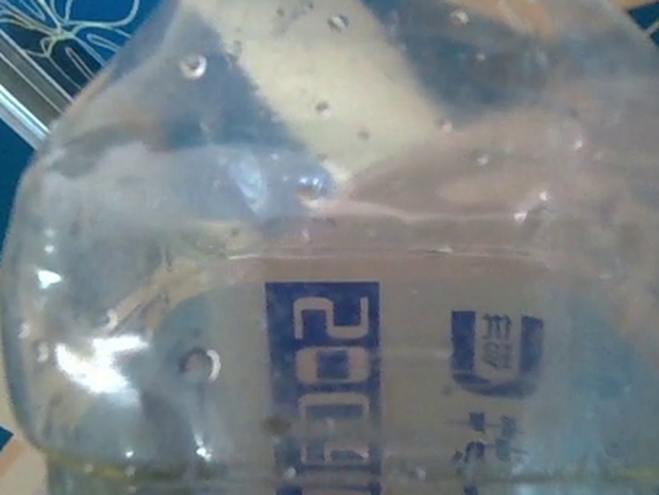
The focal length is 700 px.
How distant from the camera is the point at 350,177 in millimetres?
74

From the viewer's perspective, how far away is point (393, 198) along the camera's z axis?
0.072m

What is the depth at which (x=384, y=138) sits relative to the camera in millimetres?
76

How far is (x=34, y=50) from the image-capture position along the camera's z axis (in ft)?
1.853

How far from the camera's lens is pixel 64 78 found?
0.581 metres
